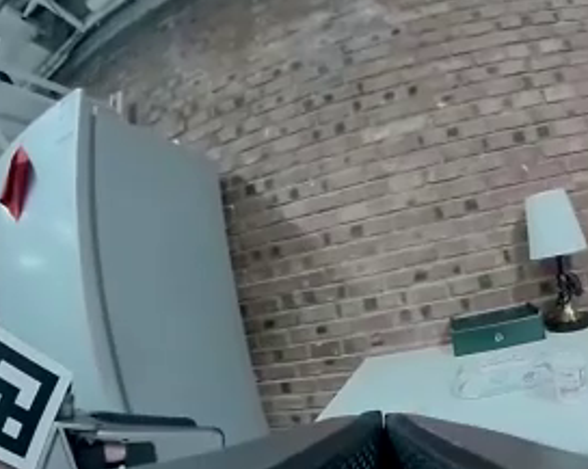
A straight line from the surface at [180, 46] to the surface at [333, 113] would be 92.4 cm long.
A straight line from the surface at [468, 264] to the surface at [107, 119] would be 108.9 cm long.
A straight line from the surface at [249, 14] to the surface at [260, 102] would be 47.6 cm long.
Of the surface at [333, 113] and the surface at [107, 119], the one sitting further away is the surface at [333, 113].
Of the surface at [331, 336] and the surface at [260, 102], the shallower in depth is the surface at [331, 336].
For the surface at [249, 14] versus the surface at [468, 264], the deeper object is the surface at [249, 14].
